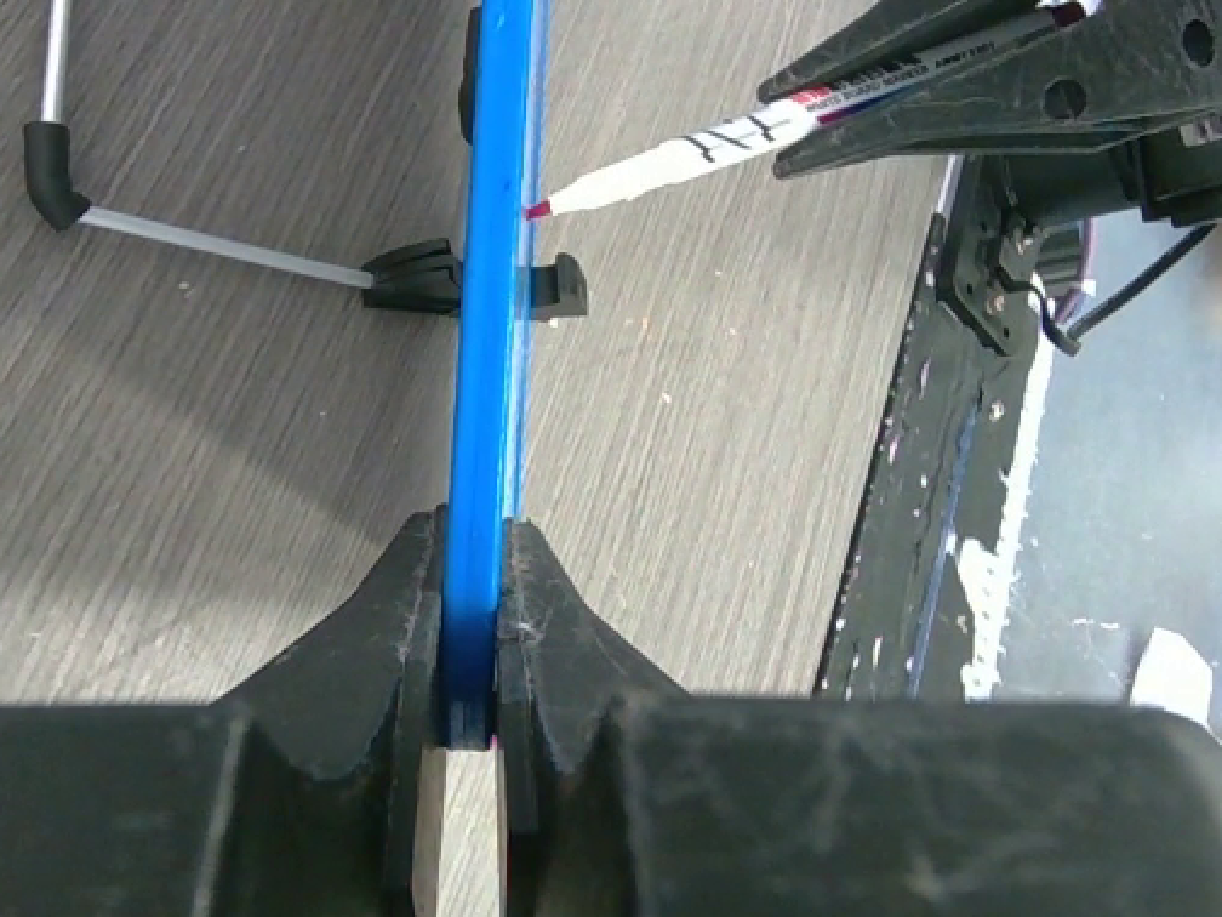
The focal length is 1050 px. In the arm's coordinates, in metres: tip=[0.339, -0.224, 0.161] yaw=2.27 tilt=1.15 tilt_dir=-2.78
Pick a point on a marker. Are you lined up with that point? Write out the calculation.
Marker: pixel (743, 139)
Where the gripper would land if lowered straight down: (132, 560)
Offset right in the picture ≈ 0.099 m
Offset up in the picture ≈ 0.096 m
Picture right, in the arm's axes = (cos(yaw), sin(yaw)) = (cos(2.27), sin(2.27)) = (-0.644, 0.765)
Picture up, in the arm's axes = (-sin(yaw), cos(yaw)) = (-0.765, -0.644)
Move = offset right · picture right + offset up · picture up = 0.099 · (-0.644, 0.765) + 0.096 · (-0.765, -0.644) = (-0.137, 0.014) m
Goal = tip + move = (0.339, -0.224) + (-0.137, 0.014) = (0.202, -0.210) m
Distance to move = √((-0.137)² + 0.014²) = 0.138 m
Lined up (within 0.02 m)? 0.138 ≥ 0.02, so no
